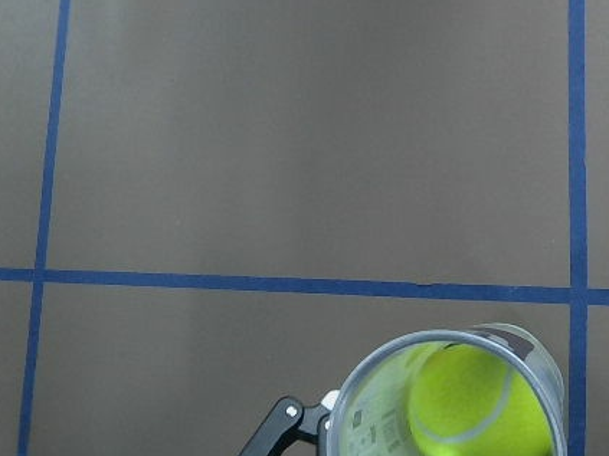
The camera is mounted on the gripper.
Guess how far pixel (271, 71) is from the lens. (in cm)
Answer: Around 48.6 centimeters.
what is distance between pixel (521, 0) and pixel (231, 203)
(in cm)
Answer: Around 24.2 centimeters.
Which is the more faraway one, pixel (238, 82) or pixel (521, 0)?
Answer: Pixel (238, 82).
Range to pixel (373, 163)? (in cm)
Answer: Around 44.9 centimeters.
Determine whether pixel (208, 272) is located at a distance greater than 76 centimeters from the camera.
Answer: No.
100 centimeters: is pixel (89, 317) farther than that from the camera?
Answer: No.
